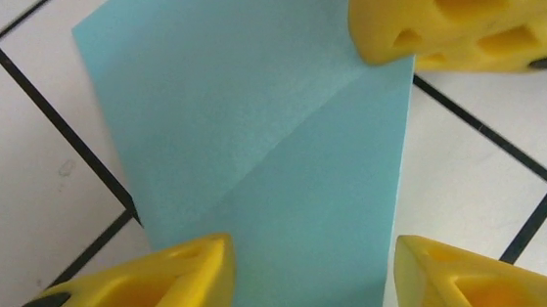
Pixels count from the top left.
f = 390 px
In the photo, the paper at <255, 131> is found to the left of the gripper.
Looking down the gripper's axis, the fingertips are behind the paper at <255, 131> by 5.2 cm.
